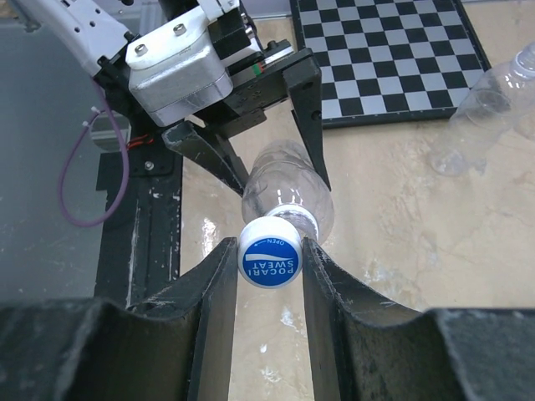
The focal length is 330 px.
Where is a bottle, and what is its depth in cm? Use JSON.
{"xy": [502, 96], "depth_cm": 34.9}
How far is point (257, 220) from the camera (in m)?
0.147
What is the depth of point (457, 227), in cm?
45.9
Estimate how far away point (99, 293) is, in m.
0.430
